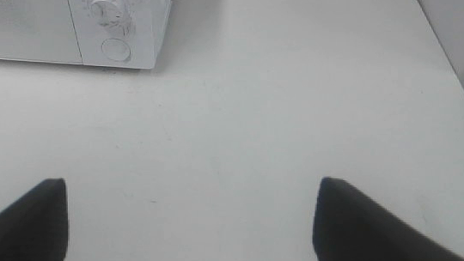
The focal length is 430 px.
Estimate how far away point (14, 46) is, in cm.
54.2
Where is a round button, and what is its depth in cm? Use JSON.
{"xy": [116, 49], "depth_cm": 52.6}
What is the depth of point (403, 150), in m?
0.48
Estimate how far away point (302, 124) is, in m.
0.50
